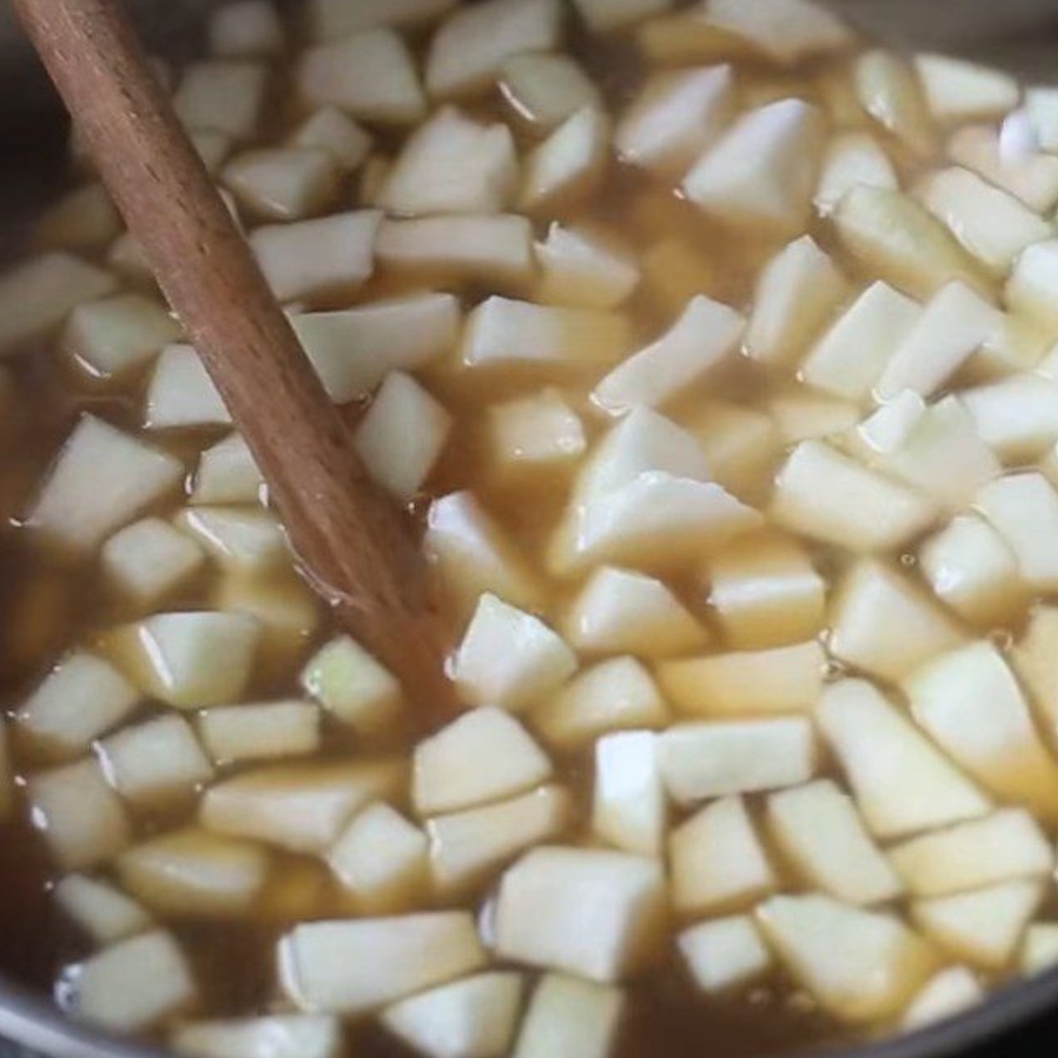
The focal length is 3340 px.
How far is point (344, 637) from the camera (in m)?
0.498
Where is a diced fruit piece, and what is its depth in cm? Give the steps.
Pixel: (375, 959)
Endpoints: (279, 976), (481, 943)
Apparent size = √((481 - 279)² + (976 - 943)²) = 205 px
Physical size ≈ 2.8 cm
Distance = focal length · physical size / apparent size = 3340 · 2.8 / 205 = 45.6 cm
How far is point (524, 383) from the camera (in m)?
0.530
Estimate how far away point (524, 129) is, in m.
0.579
